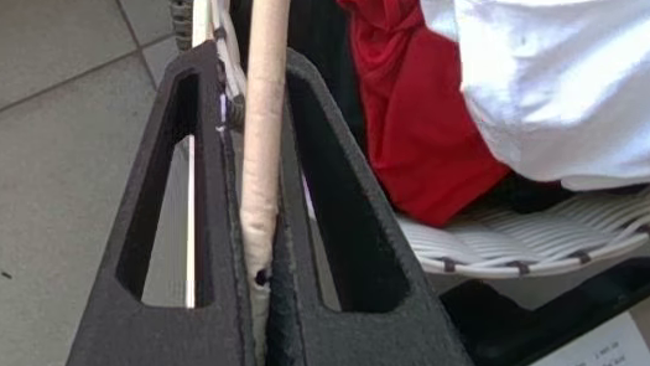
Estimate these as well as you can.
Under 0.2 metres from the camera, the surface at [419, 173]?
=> No
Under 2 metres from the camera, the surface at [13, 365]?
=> Yes
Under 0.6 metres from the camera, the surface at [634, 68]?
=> Yes
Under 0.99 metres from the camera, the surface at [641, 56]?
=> Yes
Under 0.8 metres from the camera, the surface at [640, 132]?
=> Yes
